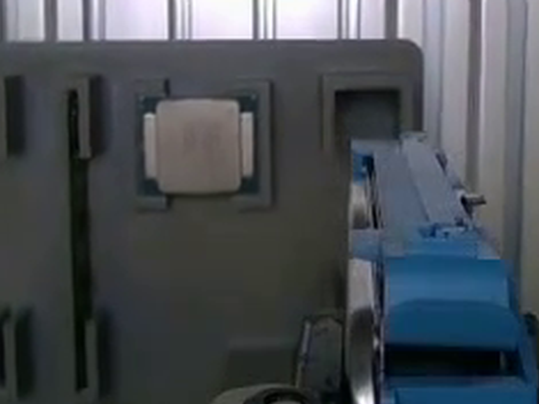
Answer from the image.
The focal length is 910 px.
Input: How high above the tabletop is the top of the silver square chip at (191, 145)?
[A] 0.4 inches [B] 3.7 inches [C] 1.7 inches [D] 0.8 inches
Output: D
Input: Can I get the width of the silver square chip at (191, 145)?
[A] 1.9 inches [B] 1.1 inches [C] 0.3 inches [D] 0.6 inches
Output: A
